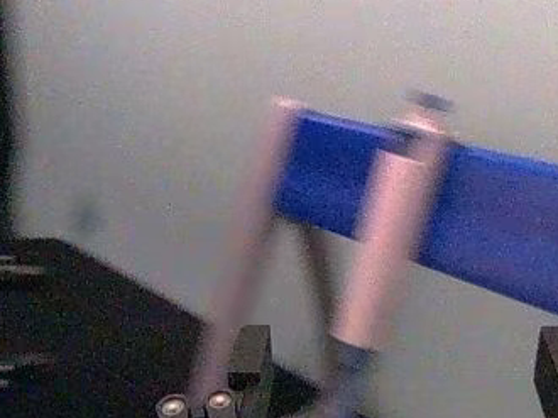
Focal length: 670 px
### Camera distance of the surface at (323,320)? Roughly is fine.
Around 0.53 m.

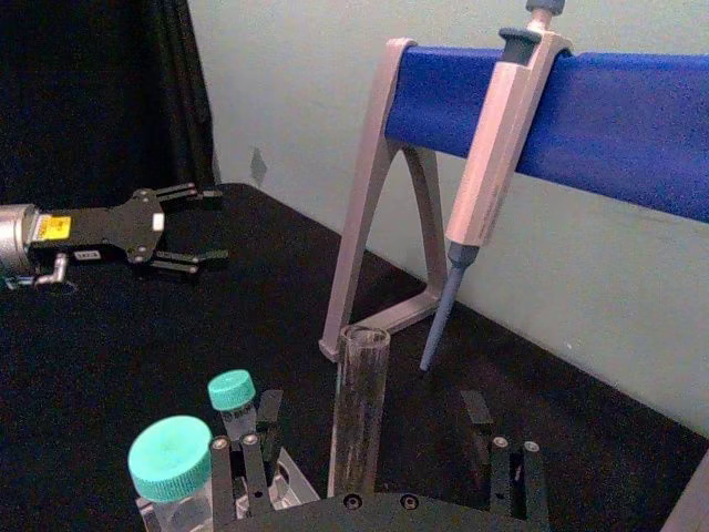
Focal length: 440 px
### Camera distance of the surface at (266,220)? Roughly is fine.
Around 0.72 m.

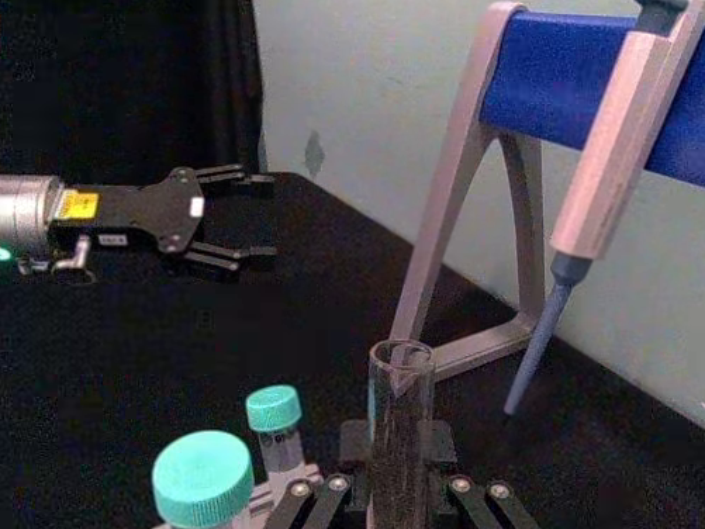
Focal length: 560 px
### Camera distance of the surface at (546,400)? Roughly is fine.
Around 0.41 m.

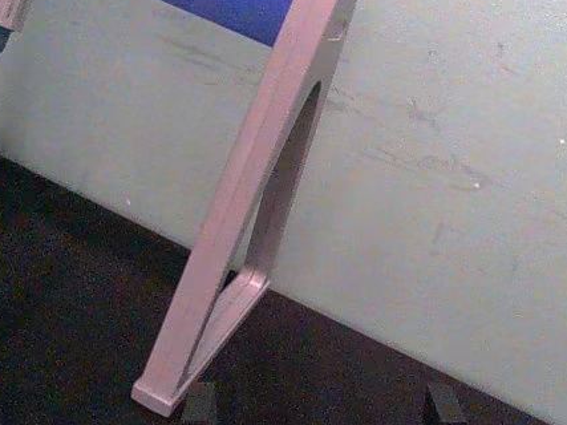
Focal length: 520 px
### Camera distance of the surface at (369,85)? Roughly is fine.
Around 0.38 m.

